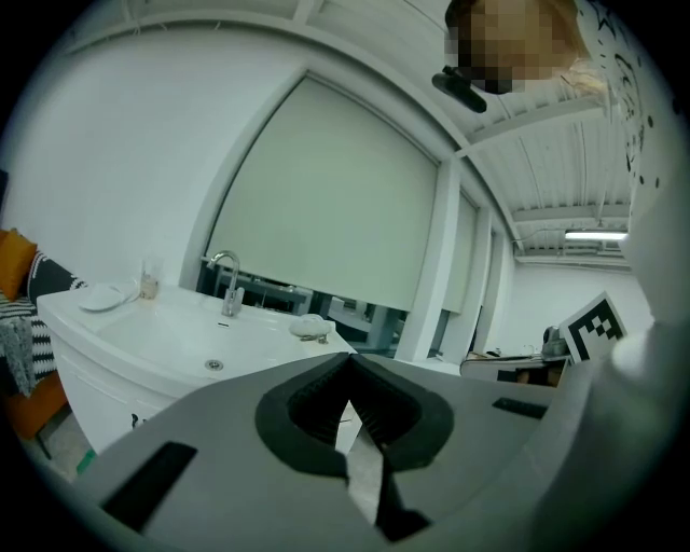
- The spot at pixel 470,297 closer than 3000 mm to the lens? (Y/N)
- Y
- Who is nearer to the camera, the spot at pixel 435,242 or the spot at pixel 451,323?
- the spot at pixel 435,242
- Which has the larger distance to the camera, the spot at pixel 293,206 or the spot at pixel 352,217?
- the spot at pixel 352,217
- Could you check if the spot at pixel 403,156 is closer to the camera than 2000 mm? (Y/N)
- Y
- Where along the depth axis is the spot at pixel 274,140, counting from the camera?
- 770 mm
